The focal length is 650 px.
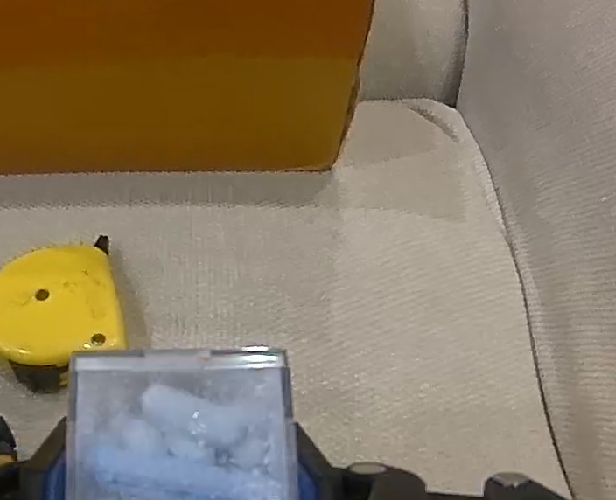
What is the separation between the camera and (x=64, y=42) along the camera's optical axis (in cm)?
22.2

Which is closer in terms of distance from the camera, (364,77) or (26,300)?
(26,300)

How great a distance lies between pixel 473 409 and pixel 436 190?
123mm

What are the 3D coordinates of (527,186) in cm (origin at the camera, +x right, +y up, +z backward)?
(11.0, 3.2, -31.5)

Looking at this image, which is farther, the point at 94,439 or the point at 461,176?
the point at 461,176

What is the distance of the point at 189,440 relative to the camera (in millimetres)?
117

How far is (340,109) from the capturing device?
0.279m

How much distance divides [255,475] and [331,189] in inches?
8.28

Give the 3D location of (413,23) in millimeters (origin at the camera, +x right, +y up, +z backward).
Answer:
(73, 148, -412)

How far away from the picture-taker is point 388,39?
0.409 metres

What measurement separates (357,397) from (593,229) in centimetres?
12.8

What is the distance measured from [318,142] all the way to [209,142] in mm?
50

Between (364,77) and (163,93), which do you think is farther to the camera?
(364,77)

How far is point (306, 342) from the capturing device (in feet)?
0.830

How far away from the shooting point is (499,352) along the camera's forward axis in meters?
0.274

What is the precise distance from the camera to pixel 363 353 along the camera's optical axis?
256 millimetres

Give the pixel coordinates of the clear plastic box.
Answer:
[182, 460]

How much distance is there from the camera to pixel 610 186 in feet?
0.857
